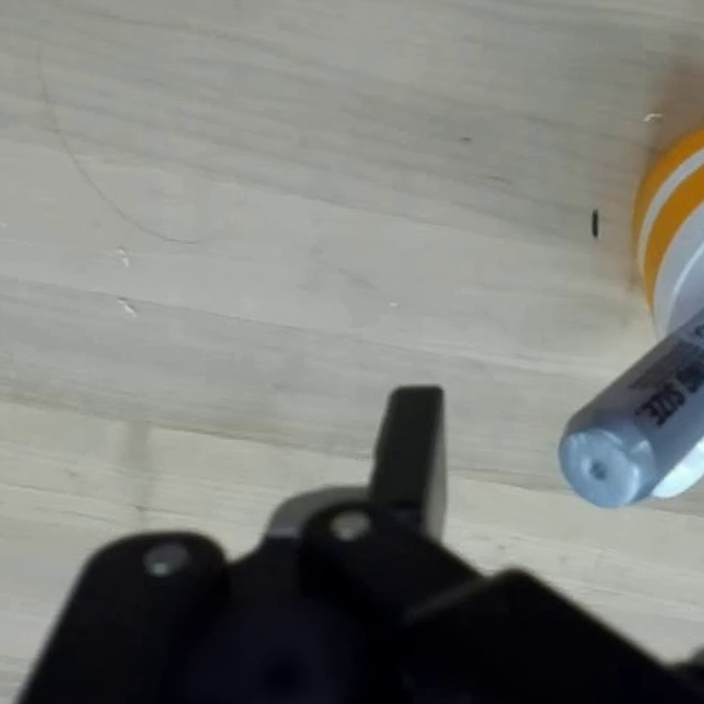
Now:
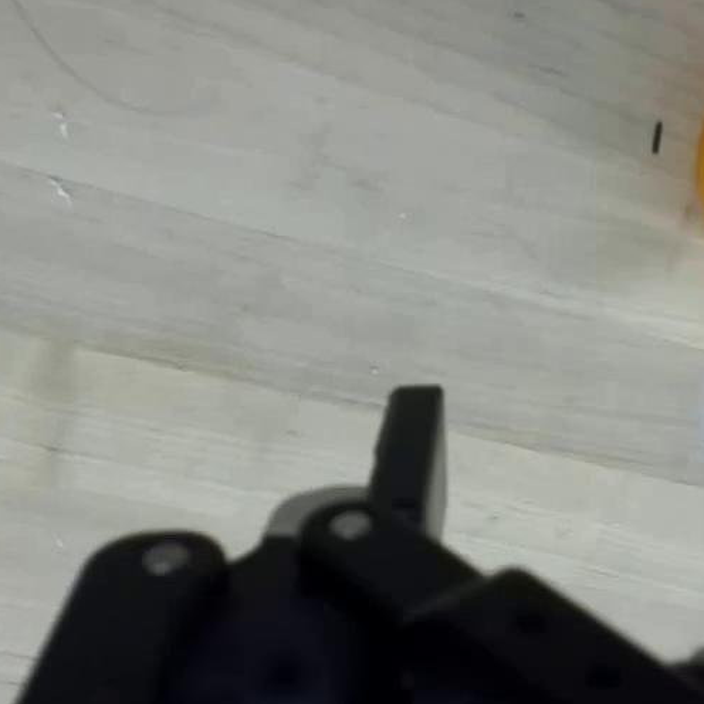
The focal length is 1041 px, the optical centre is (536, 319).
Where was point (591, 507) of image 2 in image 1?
[585, 535]
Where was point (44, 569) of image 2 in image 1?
hidden
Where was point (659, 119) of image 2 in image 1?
[595, 209]
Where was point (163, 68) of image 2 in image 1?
[195, 208]
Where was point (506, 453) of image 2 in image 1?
[504, 492]
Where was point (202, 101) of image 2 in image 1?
[227, 230]
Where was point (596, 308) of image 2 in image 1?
[565, 367]
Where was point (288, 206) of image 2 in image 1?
[302, 304]
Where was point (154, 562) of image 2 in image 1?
on the gripper
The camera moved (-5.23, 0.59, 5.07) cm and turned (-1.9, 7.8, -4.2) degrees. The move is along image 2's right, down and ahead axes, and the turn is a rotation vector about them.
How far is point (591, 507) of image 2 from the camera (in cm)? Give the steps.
Match in image 1: (585, 535)
Lens distortion: small
With the camera's turn undone = (585, 535) rotated by (1.9, -7.8, 4.2) degrees = (429, 498)
Disparity in x = 429 - 591 = -162 px
Pixels from centre = 429 - 536 = -107 px
Depth = (focal length * move right - pixels from centre * move ahead) / disparity = (1041 * (-5.23) - (-107) * 5.07) / (-162) = (-5444.43 - (-542.49)) / (-162) = -4901.94 / (-162) = 30.3 cm
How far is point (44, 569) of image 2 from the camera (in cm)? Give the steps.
Match in image 1: hidden, so can't triangulate
Estimated depth ~ 28.7 cm
